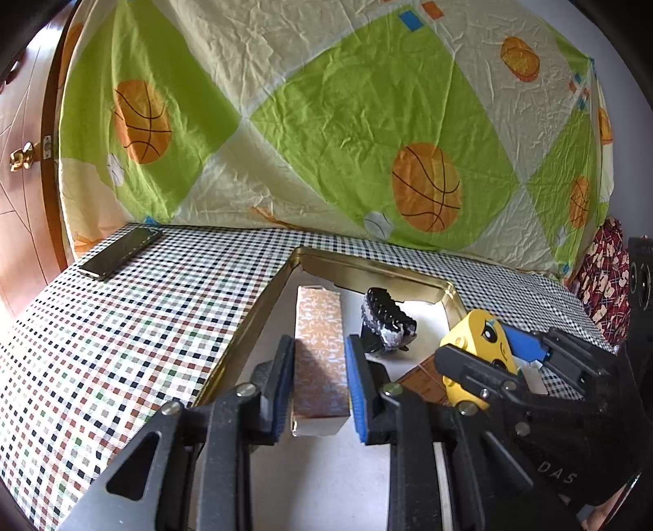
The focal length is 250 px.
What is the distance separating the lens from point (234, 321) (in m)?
0.24

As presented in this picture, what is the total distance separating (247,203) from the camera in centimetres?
40.5

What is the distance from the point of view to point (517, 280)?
44.8cm

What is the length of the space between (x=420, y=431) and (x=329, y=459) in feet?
0.35

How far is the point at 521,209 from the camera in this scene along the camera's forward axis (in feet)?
1.33

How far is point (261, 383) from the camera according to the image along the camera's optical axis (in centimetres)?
8.4

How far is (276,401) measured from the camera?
0.247 feet

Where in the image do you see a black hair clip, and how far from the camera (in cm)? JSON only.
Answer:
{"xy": [388, 325], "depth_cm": 20.1}

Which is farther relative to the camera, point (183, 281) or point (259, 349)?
point (183, 281)

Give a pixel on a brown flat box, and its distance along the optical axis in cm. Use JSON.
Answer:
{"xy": [425, 382], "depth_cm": 17.7}

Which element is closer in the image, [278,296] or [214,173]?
[278,296]

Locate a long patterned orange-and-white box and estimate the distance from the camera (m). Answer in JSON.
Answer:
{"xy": [320, 364], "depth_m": 0.113}

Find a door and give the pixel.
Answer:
[21, 163]

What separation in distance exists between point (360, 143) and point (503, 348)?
34.3cm

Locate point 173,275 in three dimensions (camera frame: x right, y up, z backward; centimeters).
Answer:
(-19.0, 0.5, -28.4)

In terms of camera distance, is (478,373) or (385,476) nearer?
(478,373)

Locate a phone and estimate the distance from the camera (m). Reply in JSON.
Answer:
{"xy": [121, 253], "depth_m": 0.295}

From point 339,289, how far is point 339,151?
21.8 cm

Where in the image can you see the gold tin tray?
[261, 311]

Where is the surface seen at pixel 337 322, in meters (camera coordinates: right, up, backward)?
(0.010, -0.023, -0.133)

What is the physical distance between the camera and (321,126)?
327 millimetres

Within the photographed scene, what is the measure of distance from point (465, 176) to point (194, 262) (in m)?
0.47

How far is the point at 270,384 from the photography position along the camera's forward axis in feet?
0.27
